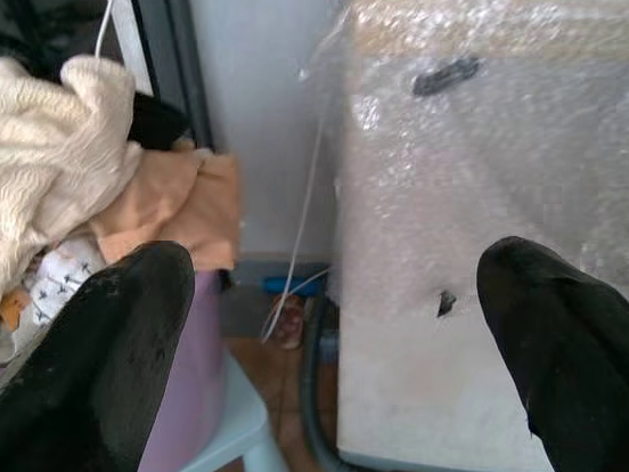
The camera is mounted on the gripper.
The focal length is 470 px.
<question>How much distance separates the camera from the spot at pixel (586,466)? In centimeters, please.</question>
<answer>6.7cm</answer>
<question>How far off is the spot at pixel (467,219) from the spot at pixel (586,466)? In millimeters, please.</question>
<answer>384mm</answer>
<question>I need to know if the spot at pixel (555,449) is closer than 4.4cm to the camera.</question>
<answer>nope</answer>
